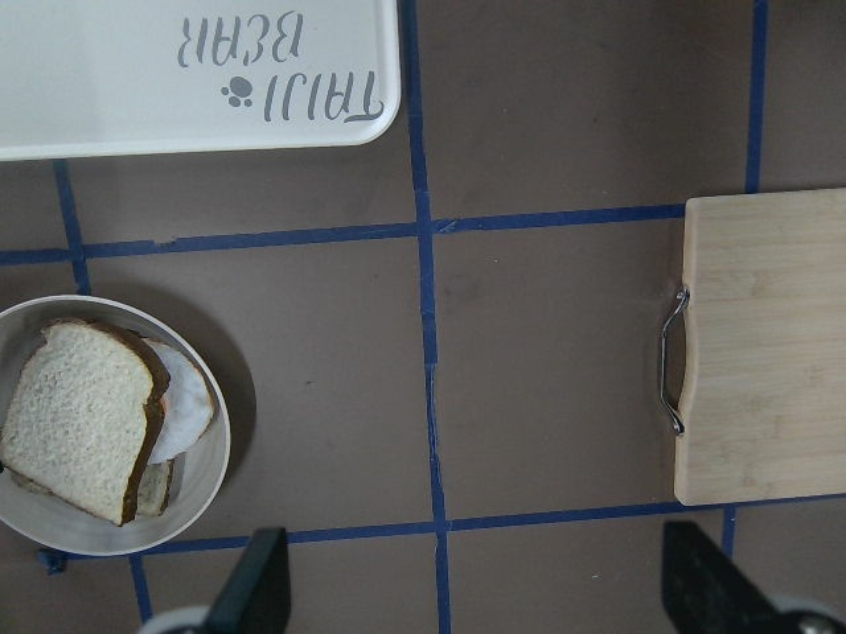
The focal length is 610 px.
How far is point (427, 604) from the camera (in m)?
0.50
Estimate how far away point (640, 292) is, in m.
0.45
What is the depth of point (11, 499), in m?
0.45
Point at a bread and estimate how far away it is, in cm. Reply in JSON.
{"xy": [81, 429], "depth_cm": 41.6}
